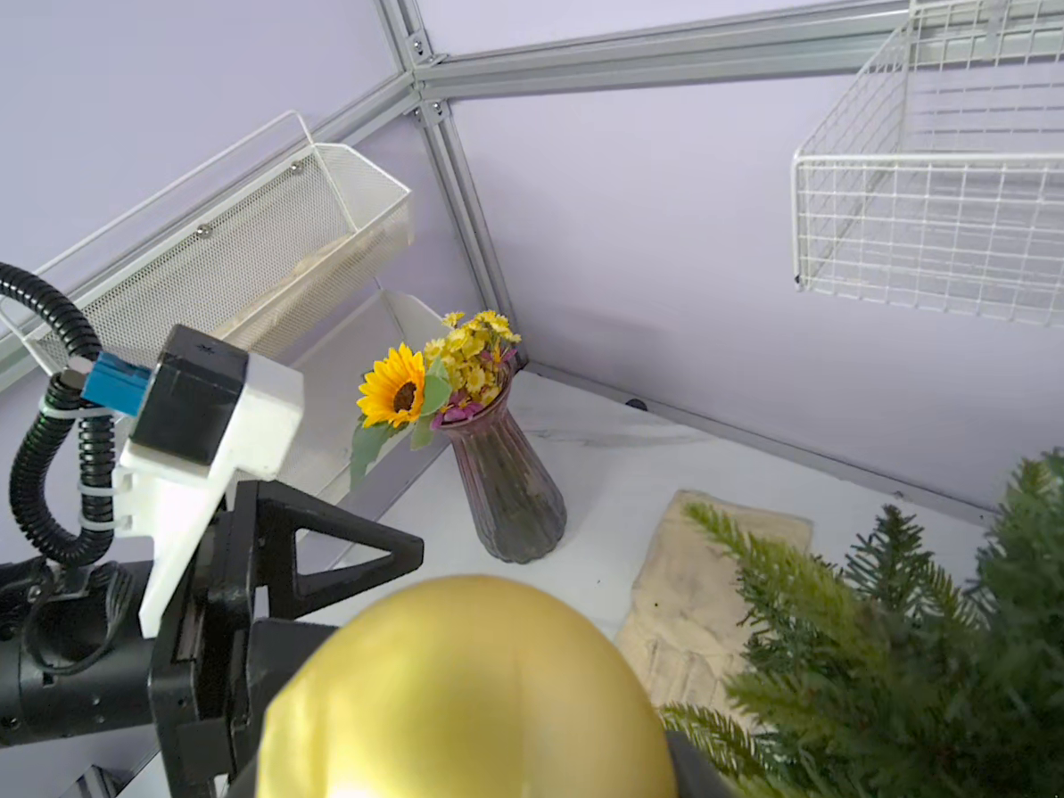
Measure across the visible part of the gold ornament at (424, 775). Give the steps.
Actual size ≈ 5.4 cm
Endpoints: (258, 775), (672, 775)
Size in pixels = 672 - 258 = 414 px
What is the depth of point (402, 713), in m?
0.073
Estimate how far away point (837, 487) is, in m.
0.609
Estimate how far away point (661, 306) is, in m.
0.685
